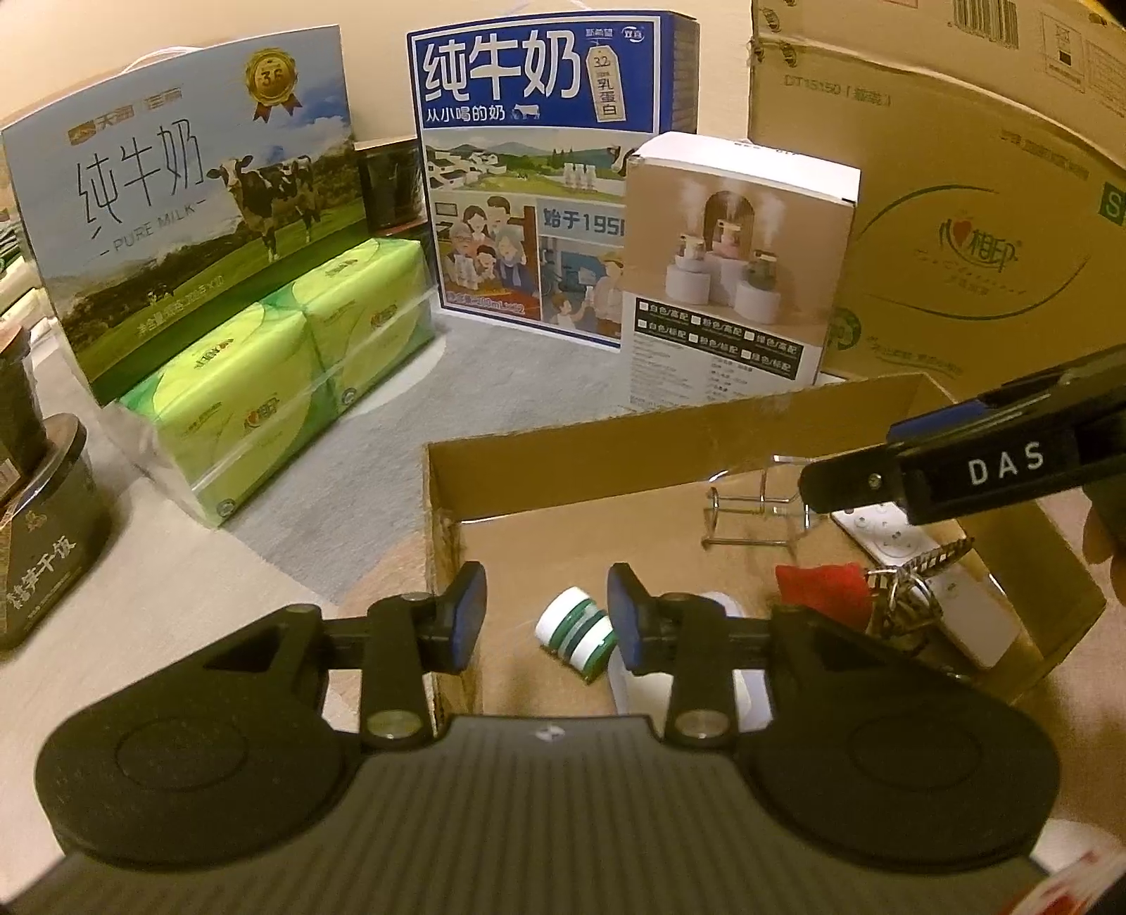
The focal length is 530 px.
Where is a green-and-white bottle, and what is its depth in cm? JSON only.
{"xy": [574, 630], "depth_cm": 21.6}
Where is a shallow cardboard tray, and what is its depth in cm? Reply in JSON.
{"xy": [634, 440], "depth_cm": 27.7}
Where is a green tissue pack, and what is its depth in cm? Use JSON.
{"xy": [282, 381], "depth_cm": 30.9}
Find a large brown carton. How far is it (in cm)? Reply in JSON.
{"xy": [951, 191], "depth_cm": 25.7}
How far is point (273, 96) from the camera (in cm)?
27.1
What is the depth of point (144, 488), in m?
0.321
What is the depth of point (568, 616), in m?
0.218
